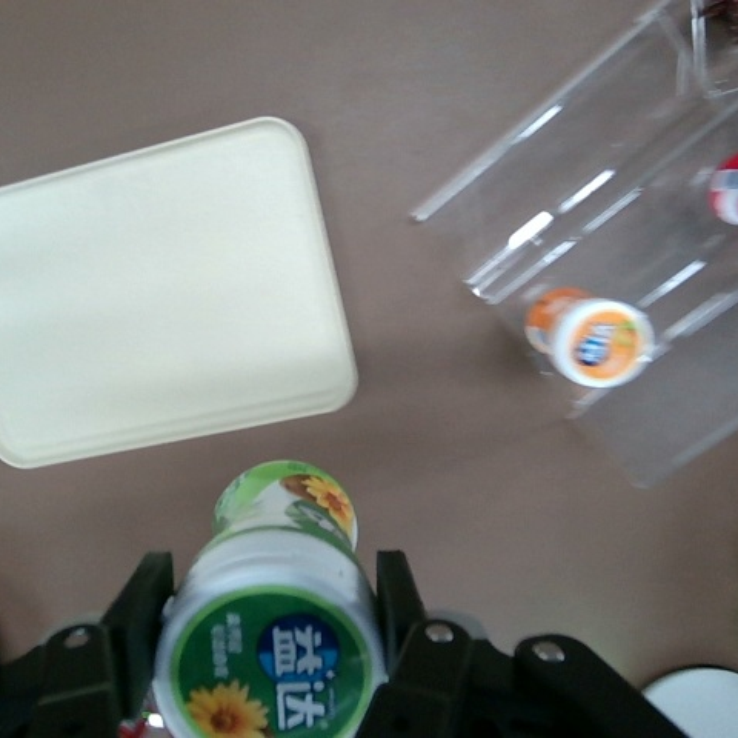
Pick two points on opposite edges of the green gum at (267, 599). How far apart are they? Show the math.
Physical size ~ 4.5 cm
Opposite edges: (172, 599), (372, 599)
Apparent size = 372 - 172 = 200 px
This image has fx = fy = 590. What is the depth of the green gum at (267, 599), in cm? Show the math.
Distance = focal length * physical size / apparent size = 590 * 4.5 / 200 = 13.3 cm
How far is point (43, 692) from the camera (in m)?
0.090
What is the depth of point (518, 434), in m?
0.555
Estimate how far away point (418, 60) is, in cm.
48.6
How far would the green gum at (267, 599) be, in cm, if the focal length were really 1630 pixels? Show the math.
Distance = focal length * physical size / apparent size = 1630 * 4.5 / 200 = 36.7 cm
